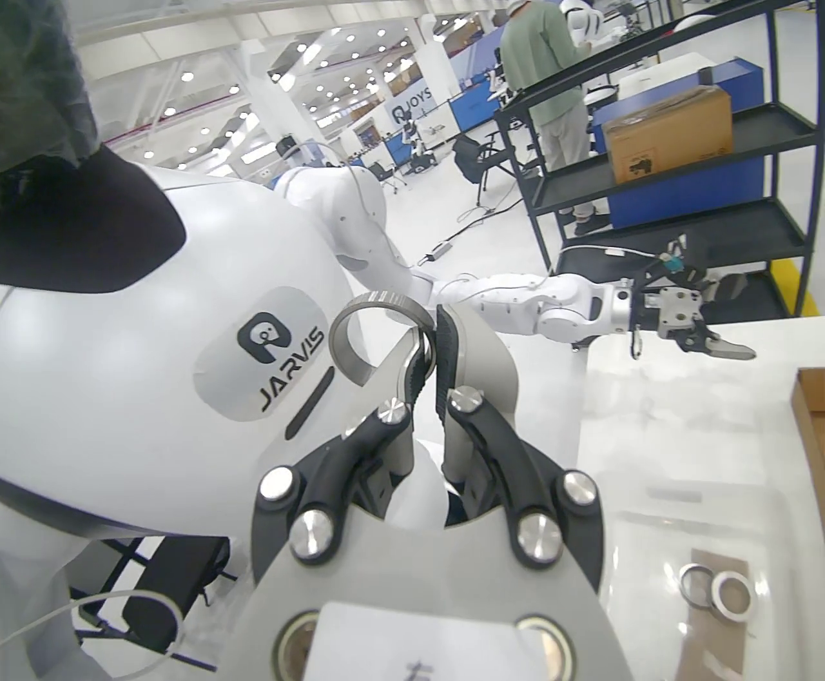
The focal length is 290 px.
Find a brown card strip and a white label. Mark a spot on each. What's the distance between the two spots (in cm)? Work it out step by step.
Brown card strip: pixel (714, 641), depth: about 30.0 cm
White label: pixel (356, 641), depth: about 4.4 cm
Gap across the image: about 42.6 cm
Depth gap = 30.0 - 4.4 = 25.6 cm
Straight-line distance = sqrt(gap across the image^2 + depth gap^2) = sqrt(42.6^2 + 25.6^2) = 49.7 cm
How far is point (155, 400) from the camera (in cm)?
20.6
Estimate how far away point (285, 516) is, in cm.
6.3
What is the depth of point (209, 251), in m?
0.243
